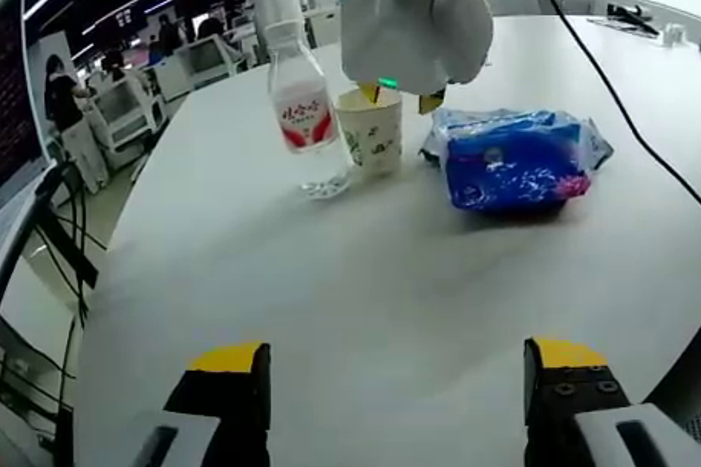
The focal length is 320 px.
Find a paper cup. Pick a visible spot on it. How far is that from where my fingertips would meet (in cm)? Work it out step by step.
Where the fingertips would meet: pixel (391, 327), depth ≈ 12.4 cm
Paper cup: pixel (372, 129), depth ≈ 30.2 cm
Ahead = object depth − fingertip depth = 30.2 − 12.4 = 17.8 cm
Right of the fingertips ≈ -2.1 cm
Down from the fingertips ≈ -12.0 cm
Total distance = √(ahead² + right² + down²) = √(17.8² + (-2.1)² + (-12.0)²) = 21.6 cm
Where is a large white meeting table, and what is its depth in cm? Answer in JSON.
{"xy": [403, 297], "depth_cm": 22.4}
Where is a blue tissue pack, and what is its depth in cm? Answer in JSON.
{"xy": [516, 156], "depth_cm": 27.6}
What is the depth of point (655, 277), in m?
0.193
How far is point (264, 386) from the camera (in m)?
0.088
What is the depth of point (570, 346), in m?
0.093
